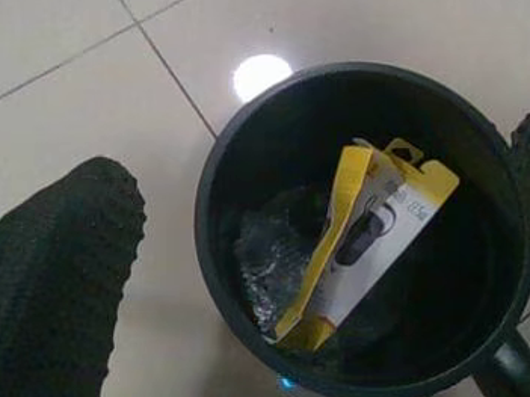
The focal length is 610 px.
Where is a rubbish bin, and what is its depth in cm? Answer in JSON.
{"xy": [328, 109], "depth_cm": 55.0}
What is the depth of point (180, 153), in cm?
74.2
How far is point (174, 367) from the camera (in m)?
0.654
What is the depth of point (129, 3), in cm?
81.1
